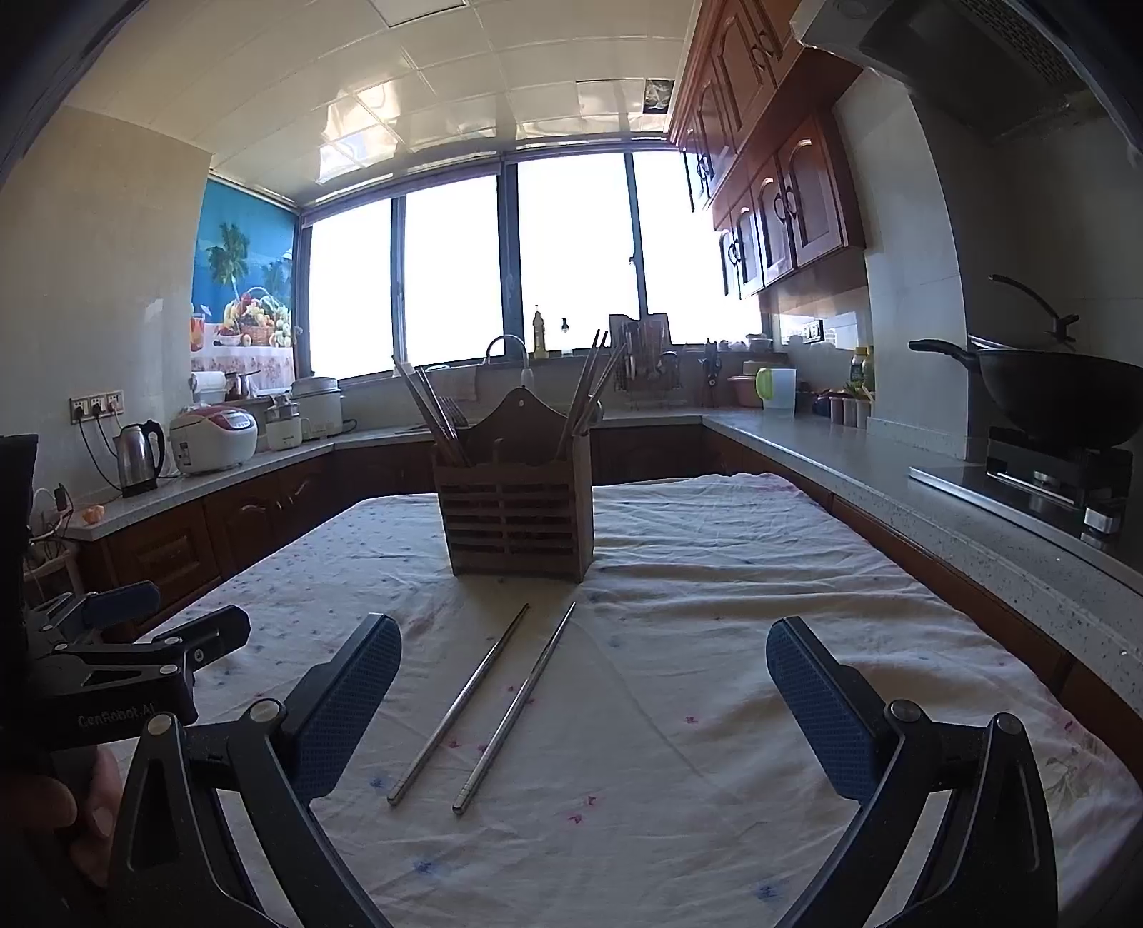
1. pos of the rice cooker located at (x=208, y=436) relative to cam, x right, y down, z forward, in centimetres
-117.8, -17.0, 101.4
